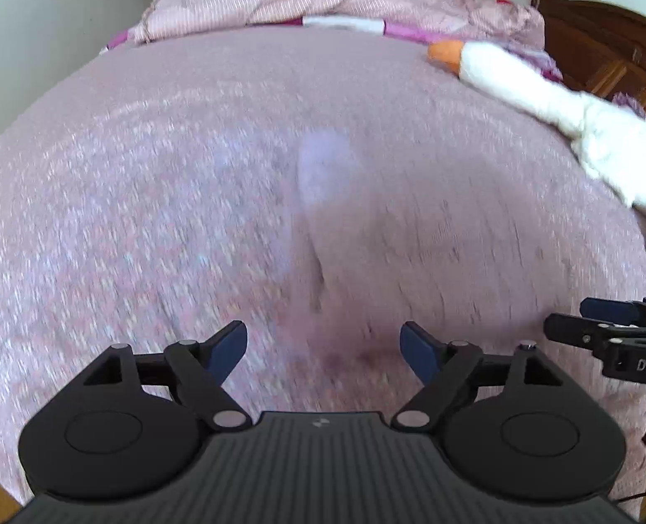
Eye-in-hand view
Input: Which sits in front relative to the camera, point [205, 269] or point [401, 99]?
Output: Point [205, 269].
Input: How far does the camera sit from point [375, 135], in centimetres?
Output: Roughly 43.1 cm.
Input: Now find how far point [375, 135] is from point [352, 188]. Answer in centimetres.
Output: Roughly 14.4 cm.
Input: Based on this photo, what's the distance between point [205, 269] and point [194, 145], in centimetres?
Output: Roughly 21.3 cm.
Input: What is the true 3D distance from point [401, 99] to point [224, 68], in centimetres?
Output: Roughly 38.5 cm.
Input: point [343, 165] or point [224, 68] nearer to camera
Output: Point [343, 165].
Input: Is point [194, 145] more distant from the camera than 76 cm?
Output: No.
